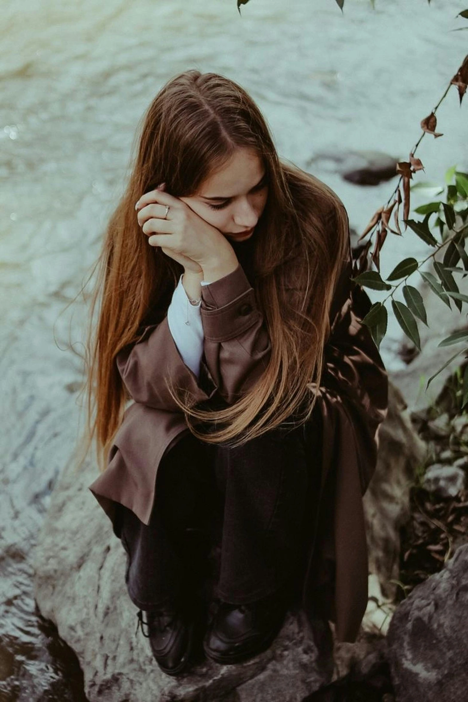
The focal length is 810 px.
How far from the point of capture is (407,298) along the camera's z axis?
4.35 feet

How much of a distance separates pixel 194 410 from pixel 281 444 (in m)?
0.18

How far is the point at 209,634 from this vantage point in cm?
166

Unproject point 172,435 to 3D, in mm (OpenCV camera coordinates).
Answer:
(-111, 152, 1458)

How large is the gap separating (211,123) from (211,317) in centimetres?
32

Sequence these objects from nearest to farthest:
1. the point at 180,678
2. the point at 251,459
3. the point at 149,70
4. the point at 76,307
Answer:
the point at 251,459, the point at 180,678, the point at 76,307, the point at 149,70

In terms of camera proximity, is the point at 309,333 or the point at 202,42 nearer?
the point at 309,333

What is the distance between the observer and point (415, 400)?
2.27 m

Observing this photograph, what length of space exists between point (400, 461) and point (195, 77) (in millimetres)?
1141

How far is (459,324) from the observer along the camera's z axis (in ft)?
7.73

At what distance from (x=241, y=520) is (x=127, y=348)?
399 mm

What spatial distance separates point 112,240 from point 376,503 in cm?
92

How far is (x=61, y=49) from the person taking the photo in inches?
171

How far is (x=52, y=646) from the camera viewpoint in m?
1.97

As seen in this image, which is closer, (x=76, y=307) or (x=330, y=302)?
(x=330, y=302)

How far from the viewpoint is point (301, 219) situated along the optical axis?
147 centimetres

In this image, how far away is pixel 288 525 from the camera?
4.88 feet

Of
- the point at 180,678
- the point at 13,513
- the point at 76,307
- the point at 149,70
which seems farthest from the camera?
the point at 149,70

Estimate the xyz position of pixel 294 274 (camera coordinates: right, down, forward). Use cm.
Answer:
(11, -14, 147)

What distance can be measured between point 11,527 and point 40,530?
0.11 m

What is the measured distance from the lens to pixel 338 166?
11.4ft

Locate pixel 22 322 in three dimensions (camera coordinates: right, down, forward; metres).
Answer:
(-0.76, -0.10, 2.93)

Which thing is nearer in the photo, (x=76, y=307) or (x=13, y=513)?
(x=13, y=513)
